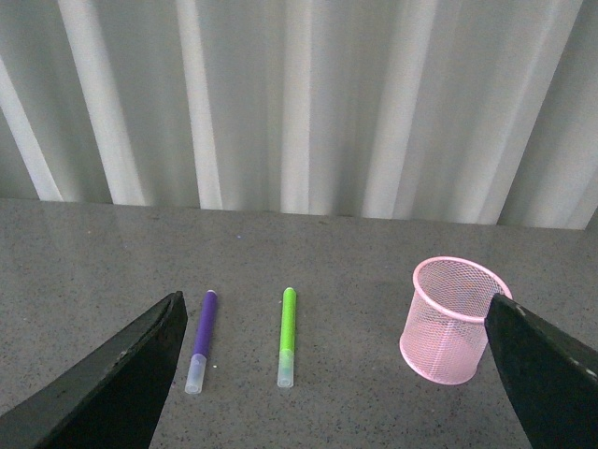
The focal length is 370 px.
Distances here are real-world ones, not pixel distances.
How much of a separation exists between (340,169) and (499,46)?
29.0 cm

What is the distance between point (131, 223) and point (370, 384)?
458mm

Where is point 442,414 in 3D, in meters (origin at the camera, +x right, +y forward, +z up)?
(0.134, 0.345, -0.172)

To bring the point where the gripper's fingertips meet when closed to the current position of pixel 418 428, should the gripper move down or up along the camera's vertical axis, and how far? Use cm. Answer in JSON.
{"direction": "down", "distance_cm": 15.7}

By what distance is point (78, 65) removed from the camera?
1.743 feet

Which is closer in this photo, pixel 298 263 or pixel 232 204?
pixel 298 263

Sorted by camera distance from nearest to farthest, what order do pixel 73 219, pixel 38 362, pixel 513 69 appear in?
pixel 38 362
pixel 513 69
pixel 73 219

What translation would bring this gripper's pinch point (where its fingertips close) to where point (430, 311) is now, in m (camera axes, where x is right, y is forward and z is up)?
(0.111, 0.239, -0.053)

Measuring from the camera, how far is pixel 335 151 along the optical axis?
610mm

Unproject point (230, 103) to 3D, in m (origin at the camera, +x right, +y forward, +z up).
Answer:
(-0.105, 0.567, 0.193)

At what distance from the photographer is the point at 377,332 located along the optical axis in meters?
0.431

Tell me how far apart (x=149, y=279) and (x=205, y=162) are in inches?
8.43

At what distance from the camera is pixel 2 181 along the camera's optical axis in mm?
680

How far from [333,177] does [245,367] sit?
0.356m

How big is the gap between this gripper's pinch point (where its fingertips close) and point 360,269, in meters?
0.438

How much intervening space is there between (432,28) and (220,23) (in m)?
0.282

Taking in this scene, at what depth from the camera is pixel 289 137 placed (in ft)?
1.933

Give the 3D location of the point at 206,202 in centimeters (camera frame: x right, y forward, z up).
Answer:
(-16.5, 66.1, 4.9)

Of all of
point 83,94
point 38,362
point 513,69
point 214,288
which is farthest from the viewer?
point 83,94

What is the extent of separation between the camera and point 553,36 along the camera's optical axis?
48.6 centimetres

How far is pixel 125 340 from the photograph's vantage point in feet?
0.252

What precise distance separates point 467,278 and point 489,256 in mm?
221

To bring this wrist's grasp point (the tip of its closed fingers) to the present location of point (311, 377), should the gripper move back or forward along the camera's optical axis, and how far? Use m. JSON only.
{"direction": "forward", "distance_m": 0.274}

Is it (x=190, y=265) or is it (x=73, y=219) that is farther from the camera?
(x=73, y=219)

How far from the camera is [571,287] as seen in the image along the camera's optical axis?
517 millimetres

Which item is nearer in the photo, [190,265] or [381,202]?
[190,265]

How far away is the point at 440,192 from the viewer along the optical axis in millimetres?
683
